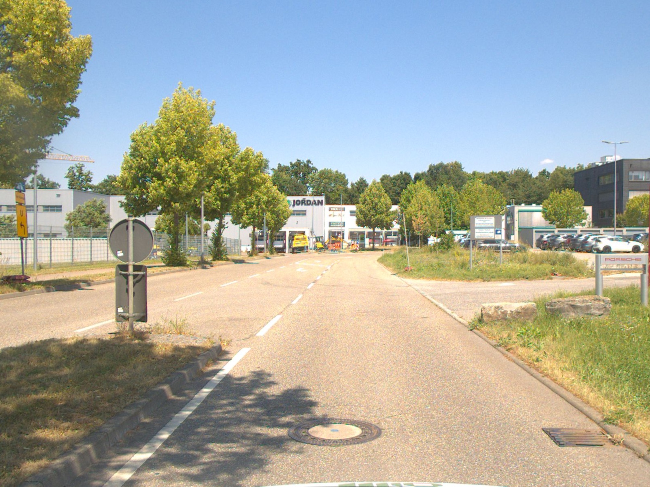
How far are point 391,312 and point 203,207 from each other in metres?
26.9

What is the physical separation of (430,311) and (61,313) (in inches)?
316

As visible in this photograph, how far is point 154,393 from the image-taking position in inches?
243

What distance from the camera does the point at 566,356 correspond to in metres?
8.37

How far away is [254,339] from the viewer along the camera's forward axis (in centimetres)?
1038

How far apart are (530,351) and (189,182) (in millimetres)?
25935

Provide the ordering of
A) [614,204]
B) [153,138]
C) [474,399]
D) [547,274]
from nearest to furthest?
[474,399] < [547,274] < [153,138] < [614,204]

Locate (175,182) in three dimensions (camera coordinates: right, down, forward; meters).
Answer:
(-7.20, -2.82, 32.02)

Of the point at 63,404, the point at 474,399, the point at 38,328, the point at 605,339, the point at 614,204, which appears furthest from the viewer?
the point at 614,204

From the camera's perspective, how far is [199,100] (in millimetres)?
33775

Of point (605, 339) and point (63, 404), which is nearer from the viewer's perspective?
point (63, 404)

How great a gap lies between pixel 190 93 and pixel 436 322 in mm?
25372

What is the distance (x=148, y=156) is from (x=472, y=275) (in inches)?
674

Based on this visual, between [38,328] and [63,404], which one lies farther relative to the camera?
[38,328]

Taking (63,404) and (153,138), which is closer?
(63,404)

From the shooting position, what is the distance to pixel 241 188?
45.3m

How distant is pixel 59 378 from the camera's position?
6524 millimetres

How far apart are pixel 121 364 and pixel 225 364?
1.40 meters

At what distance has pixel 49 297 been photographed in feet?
57.4

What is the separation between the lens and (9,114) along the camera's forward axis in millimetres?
17654

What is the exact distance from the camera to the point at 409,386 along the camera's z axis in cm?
703

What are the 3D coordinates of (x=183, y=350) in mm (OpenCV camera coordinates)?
(-1760, 1267, 8251)

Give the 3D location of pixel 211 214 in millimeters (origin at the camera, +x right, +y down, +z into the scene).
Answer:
(-7818, -1904, 45481)
